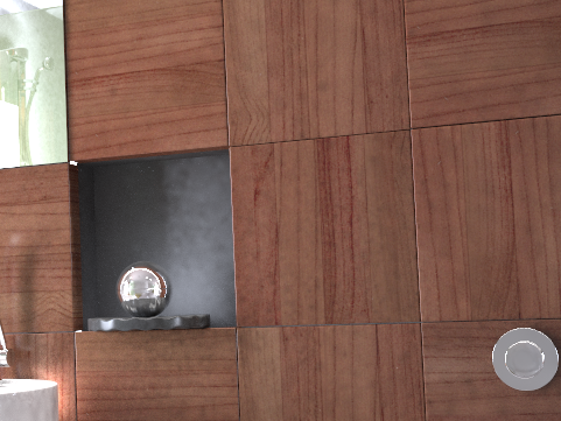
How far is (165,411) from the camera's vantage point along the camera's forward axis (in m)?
1.83

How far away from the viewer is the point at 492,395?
1.68 meters

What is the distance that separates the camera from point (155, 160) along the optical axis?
198cm

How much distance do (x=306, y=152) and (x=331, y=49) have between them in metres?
0.18

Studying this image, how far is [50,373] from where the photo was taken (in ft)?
6.21

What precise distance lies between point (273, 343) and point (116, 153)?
0.46 meters

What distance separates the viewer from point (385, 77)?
1.77 m

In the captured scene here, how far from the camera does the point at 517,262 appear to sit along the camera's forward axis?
1.68 metres

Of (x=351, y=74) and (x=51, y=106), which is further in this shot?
(x=51, y=106)

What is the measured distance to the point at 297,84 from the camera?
1806 mm

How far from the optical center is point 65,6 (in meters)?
1.94

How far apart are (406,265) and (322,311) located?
0.53 feet

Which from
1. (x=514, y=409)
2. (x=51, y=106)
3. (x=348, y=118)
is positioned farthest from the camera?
(x=51, y=106)

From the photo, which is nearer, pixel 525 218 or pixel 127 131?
pixel 525 218

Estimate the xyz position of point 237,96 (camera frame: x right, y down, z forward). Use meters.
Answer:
(-0.08, -0.20, 1.83)

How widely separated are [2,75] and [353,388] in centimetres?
89

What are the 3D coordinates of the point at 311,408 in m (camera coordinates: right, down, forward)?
(0.05, 0.34, 1.76)

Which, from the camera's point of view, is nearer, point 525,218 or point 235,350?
point 525,218

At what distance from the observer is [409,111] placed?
1758 mm

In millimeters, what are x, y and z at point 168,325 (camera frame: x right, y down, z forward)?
(-191, 197, 1752)

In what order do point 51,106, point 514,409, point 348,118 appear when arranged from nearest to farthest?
point 514,409, point 348,118, point 51,106

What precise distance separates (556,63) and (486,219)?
0.87 ft

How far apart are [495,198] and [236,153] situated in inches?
17.4
